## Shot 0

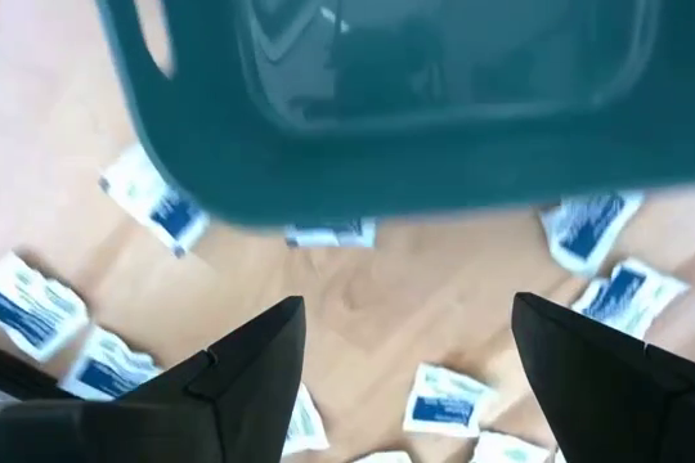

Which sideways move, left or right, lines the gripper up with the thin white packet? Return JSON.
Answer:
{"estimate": "right"}
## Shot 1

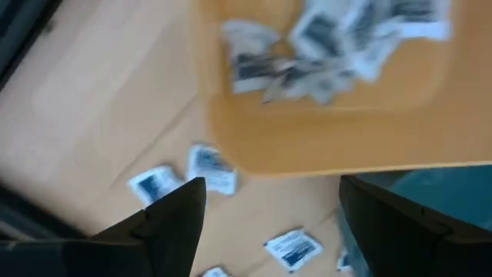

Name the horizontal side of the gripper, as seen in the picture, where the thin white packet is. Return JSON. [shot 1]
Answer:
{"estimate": "left"}
